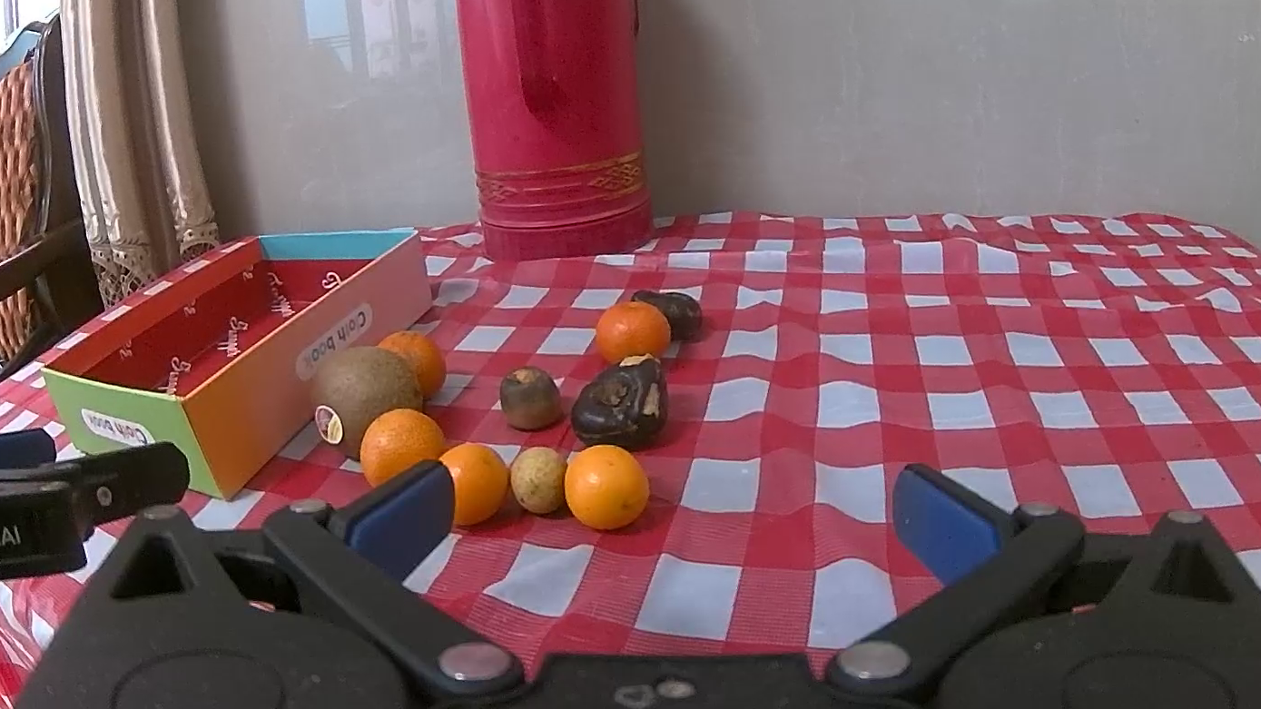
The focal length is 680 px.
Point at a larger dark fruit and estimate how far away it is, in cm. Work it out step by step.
Pixel: (623, 403)
Edges: (570, 413), (667, 399)
Span in pixels = √((667 − 570)² + (413 − 399)²) = 98 px
True span ≈ 4.5 cm
Depth = focal length × true span ÷ span in pixels = 680 × 4.5 ÷ 98 = 31.2 cm
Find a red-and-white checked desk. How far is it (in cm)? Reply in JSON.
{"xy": [1013, 347], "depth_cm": 35.4}
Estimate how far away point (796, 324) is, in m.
0.40
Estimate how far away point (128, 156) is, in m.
0.62
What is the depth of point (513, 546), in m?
0.24
